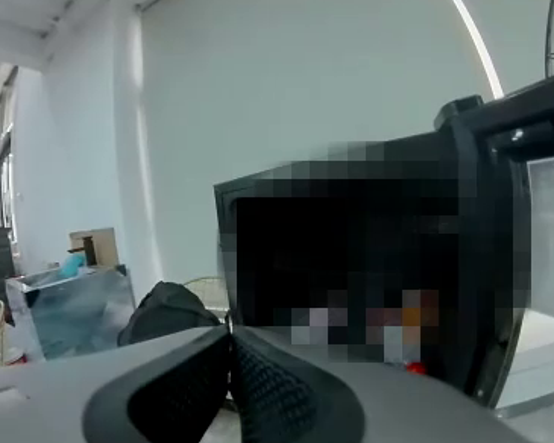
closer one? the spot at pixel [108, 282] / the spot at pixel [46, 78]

The spot at pixel [108, 282]

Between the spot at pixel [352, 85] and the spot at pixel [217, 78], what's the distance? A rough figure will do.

64 cm

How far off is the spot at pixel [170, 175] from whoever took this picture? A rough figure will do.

114 cm

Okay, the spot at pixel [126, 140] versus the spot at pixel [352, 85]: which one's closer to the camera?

The spot at pixel [352, 85]

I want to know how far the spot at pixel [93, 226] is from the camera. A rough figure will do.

110 cm

